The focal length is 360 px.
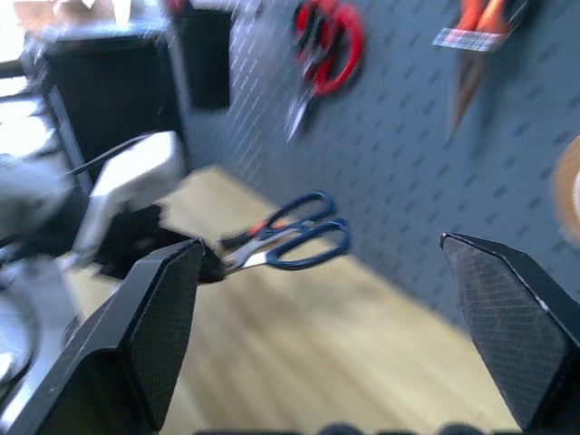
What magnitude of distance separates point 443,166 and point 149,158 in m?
0.228

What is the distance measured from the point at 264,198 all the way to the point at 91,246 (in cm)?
34.2

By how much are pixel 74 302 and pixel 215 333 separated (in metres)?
0.175

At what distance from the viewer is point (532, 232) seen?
10.07 inches

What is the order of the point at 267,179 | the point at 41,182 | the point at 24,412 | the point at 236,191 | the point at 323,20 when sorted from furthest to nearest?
the point at 236,191 > the point at 267,179 > the point at 323,20 > the point at 41,182 > the point at 24,412

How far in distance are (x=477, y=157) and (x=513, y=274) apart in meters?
0.225

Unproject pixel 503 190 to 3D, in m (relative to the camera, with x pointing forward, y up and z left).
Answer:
(0.262, 0.020, -0.160)

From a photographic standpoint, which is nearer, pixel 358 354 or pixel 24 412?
pixel 24 412

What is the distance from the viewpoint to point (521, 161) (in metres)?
0.246

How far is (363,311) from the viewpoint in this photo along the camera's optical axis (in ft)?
1.220

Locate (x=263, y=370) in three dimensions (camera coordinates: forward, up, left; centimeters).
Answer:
(31.9, -13.6, 2.0)

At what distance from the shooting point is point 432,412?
0.282 metres

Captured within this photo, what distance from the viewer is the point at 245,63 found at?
480 mm

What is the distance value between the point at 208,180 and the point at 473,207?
468 millimetres

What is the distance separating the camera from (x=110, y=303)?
0.236ft

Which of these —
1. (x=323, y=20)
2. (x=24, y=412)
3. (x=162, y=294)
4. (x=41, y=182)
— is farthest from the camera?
(x=323, y=20)

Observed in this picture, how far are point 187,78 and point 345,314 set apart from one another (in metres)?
0.315

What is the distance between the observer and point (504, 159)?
10.00 inches

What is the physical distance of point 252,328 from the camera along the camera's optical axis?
358mm

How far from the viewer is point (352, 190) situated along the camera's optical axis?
1.297 ft

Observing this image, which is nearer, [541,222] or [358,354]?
[541,222]

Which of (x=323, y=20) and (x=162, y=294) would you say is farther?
(x=323, y=20)

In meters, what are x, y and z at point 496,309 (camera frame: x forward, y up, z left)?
(0.080, -0.021, -0.047)
